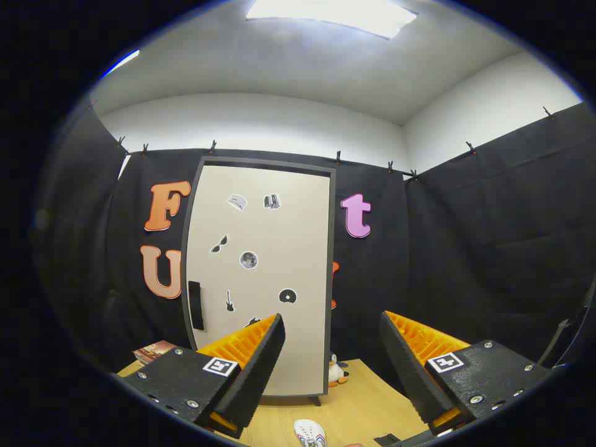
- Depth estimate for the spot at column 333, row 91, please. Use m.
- Approximately 1.447 meters.
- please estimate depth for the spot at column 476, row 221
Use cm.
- Approximately 64.1 centimeters.
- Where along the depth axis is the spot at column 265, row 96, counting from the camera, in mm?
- Approximately 1495 millimeters.
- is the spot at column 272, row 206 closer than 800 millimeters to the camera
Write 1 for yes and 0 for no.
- 1
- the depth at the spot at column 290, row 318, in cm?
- Approximately 44.7 centimeters.
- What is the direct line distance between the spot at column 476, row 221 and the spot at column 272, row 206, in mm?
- Approximately 850 millimeters.
